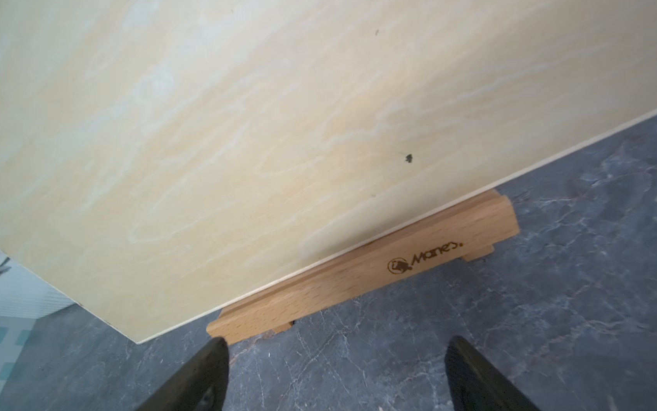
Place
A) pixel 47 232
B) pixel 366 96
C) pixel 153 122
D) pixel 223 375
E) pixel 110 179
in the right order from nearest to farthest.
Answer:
pixel 223 375, pixel 366 96, pixel 153 122, pixel 110 179, pixel 47 232

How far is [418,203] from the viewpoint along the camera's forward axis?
136mm

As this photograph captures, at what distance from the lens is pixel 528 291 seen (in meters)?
0.15

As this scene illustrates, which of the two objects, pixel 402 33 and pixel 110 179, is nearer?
pixel 402 33

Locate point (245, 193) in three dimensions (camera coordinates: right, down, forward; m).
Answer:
(-0.046, -0.006, 0.148)

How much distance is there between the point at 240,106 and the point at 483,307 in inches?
6.92

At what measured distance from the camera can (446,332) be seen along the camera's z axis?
6.41 inches

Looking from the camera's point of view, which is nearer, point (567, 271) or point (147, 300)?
point (567, 271)

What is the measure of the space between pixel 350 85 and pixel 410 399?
172 mm

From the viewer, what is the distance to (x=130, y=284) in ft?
0.65

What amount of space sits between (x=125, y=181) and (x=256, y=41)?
0.11 meters

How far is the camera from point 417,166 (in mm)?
127

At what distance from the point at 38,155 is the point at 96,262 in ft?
0.25

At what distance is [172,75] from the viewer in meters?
0.12

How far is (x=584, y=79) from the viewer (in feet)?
0.33

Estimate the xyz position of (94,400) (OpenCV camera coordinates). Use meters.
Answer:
(-0.316, 0.247, 0.362)

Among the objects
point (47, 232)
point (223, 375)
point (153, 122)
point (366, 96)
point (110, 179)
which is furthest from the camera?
point (47, 232)

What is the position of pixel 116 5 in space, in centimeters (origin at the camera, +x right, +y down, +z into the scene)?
(-8.8, -7.7, 11.3)

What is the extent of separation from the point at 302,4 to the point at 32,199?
20.2 centimetres

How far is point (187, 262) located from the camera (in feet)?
0.59

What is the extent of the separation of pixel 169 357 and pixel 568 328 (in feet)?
1.25

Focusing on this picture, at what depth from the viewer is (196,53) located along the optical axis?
11.8 cm

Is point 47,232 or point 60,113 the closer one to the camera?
point 60,113
